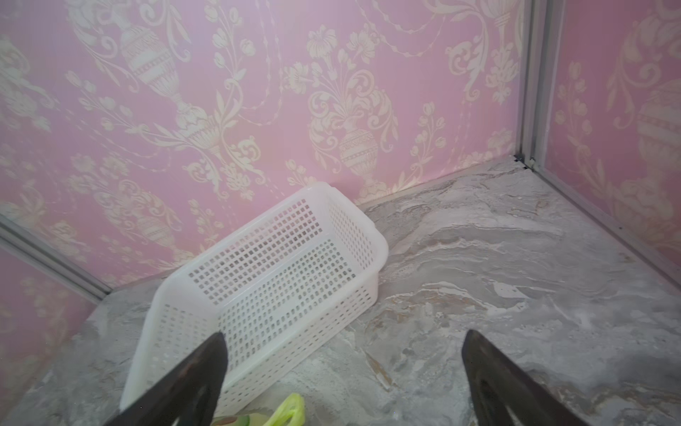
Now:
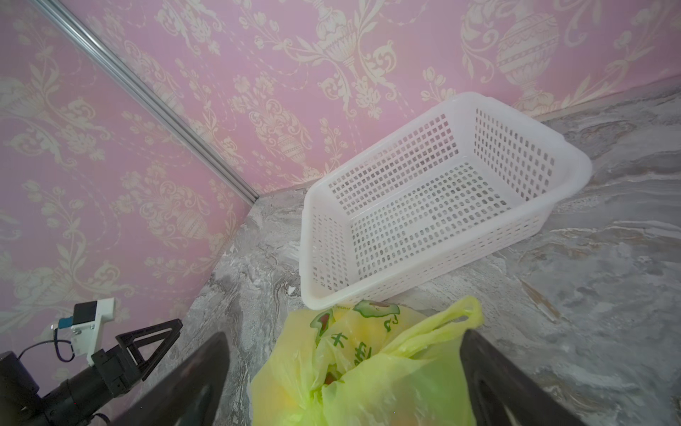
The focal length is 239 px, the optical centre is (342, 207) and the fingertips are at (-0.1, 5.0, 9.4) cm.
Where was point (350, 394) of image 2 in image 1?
out of view
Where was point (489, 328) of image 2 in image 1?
[340, 413]
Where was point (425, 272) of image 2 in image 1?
[280, 364]
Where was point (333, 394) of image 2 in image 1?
out of view
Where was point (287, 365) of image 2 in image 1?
out of view
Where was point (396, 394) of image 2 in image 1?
out of view
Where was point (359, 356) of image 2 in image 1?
out of view
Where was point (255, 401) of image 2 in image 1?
out of view
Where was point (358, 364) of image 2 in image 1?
out of view
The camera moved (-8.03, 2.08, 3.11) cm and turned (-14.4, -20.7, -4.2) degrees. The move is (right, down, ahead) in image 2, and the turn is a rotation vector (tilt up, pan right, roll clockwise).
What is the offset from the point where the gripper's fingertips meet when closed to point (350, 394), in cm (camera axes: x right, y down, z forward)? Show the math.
In image 1: out of view, so can't triangulate
Estimated depth: about 19.6 cm
Right of the camera: about 0.6 cm
Down from the camera: about 14.4 cm
From the fingertips = (right, down, depth) - fingertips = (0.6, 14.4, 19.6) - (-0.1, 5.0, 9.4) = (0.7, 9.4, 10.2) cm
Would closing now pinch that exact spot? no
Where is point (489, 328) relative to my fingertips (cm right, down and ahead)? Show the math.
In image 1: (340, 413)
Lens distortion: small
With the camera's turn undone = (340, 413) rotated by (14.4, 20.7, 4.2) degrees = (411, 334)
Parallax in x = 411 - 489 = -78 px
Pixels from centre = 411 - 342 = 69 px
Depth = (focal length * move right - pixels from centre * move ahead) / parallax = (239 * (-8.03) - 69 * 3.11) / (-78) = (-1919.17 - 214.59) / (-78) = -2133.76 / (-78) = 27.4 cm
Right of the camera: about 16.9 cm
Down from the camera: about 13.0 cm
From the fingertips = (right, down, depth) - fingertips = (16.9, 13.0, 27.4) - (-0.1, 5.0, 9.4) = (17.0, 8.0, 18.0) cm
Would closing now pinch that exact spot? no
